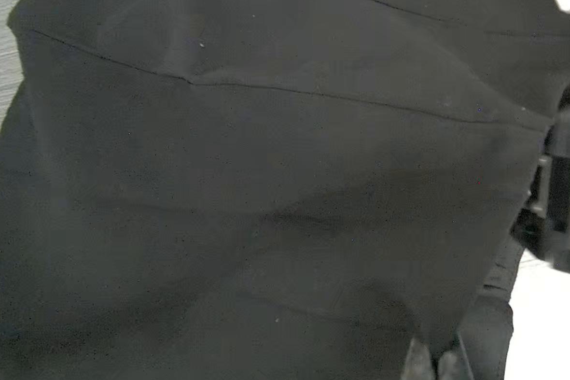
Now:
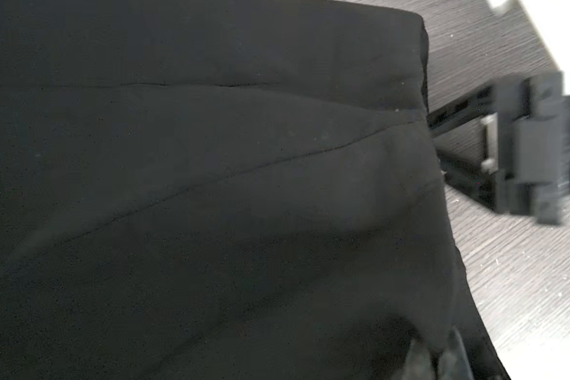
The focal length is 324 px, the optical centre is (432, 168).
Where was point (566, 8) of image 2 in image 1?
moved
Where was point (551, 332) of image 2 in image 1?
out of view
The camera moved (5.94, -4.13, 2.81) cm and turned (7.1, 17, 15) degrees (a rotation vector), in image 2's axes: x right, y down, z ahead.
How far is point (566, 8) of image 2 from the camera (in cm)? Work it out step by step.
In image 1: it moved, so can't triangulate
Depth by eye ≈ 17.0 cm
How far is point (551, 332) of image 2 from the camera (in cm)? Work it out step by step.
In image 1: out of view, so can't triangulate
Depth by eye ≈ 22.6 cm
